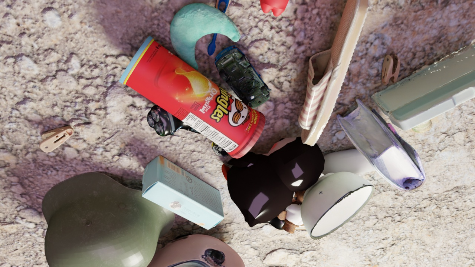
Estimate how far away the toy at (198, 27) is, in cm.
50.4
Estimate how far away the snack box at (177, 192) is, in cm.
67.8
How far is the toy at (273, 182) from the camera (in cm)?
64.2
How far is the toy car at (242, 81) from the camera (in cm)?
55.8
